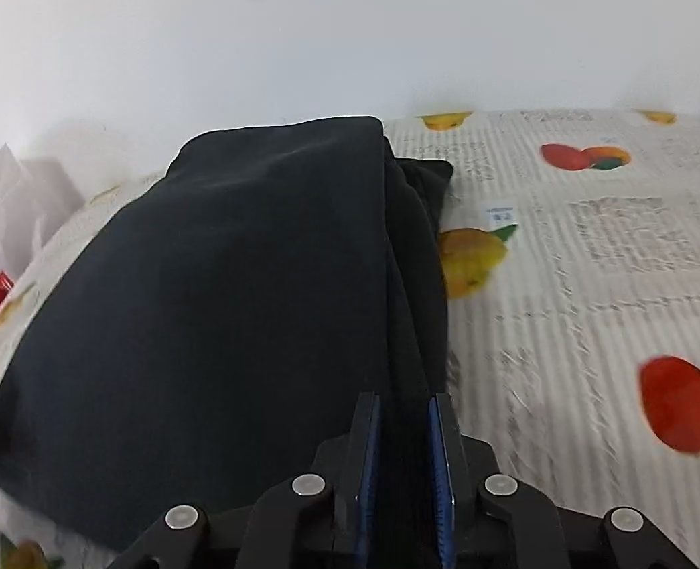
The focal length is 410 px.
Given the point at [356, 487] and the point at [372, 347], return the one closer to the camera.
The point at [356, 487]
Guess how far the point at [368, 455] is from the lens. Answer in millimeters.
86 millimetres
Not the pixel distance, the real one: how far is the point at [201, 408] from the point at [675, 35] in millimeters?
551 millimetres
does the point at [201, 408] sit further than 64 millimetres away from the lens
Answer yes or no.
Yes
